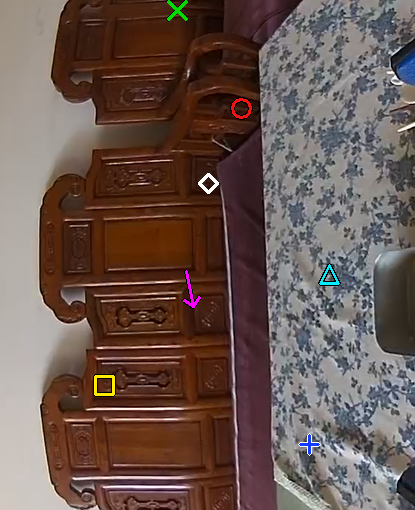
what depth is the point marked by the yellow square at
approx. 1.58 meters
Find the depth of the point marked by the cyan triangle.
approx. 0.75 meters
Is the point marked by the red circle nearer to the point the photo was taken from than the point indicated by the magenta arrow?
yes
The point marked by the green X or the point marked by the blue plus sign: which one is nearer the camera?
the point marked by the blue plus sign
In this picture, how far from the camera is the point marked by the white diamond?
approx. 1.65 meters
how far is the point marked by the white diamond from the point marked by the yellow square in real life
approx. 0.80 meters
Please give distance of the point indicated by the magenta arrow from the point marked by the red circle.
approx. 0.70 meters
